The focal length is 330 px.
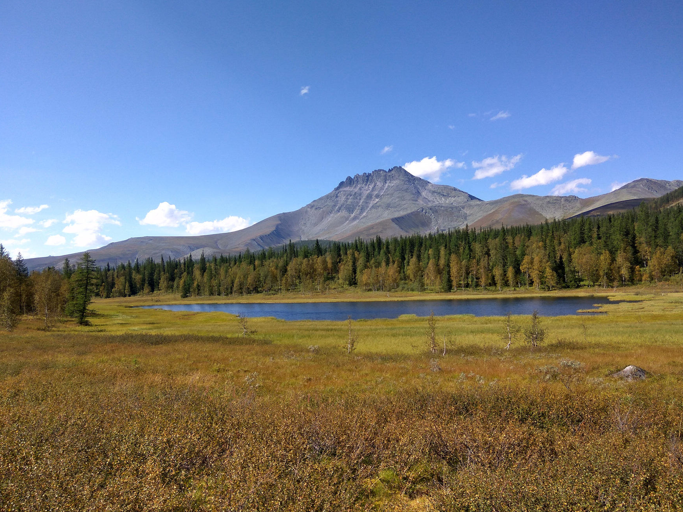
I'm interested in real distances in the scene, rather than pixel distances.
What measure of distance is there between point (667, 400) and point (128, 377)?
67.5ft

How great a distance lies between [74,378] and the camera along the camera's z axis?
564 inches

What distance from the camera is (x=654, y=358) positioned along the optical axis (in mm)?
21066

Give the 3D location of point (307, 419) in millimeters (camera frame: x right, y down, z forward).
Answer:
(-805, 3880, 7669)

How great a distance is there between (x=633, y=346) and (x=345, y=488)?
105ft

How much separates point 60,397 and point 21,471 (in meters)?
5.98

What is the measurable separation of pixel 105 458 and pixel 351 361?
60.7ft

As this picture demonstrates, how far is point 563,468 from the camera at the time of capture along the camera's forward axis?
5.46 metres

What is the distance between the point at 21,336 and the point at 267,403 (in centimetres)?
3916

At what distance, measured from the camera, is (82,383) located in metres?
13.1

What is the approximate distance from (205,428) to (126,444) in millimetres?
1585

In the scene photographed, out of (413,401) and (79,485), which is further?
(413,401)

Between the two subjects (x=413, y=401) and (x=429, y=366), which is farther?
(x=429, y=366)

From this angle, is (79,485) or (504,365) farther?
(504,365)

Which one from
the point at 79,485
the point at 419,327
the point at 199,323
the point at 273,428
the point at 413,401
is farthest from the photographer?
the point at 199,323

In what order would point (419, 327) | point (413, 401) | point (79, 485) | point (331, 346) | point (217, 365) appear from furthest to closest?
point (419, 327) → point (331, 346) → point (217, 365) → point (413, 401) → point (79, 485)

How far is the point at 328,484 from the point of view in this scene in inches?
195

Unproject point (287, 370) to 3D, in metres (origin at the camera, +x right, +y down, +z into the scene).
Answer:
(-3.26, 6.94, 19.53)

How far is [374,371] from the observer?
759 inches

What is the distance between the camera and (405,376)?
17.8 m

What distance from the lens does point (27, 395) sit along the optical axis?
10.3 meters

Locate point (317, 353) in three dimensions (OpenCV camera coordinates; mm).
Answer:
(-2000, 8143, 26905)

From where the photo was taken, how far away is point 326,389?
572 inches
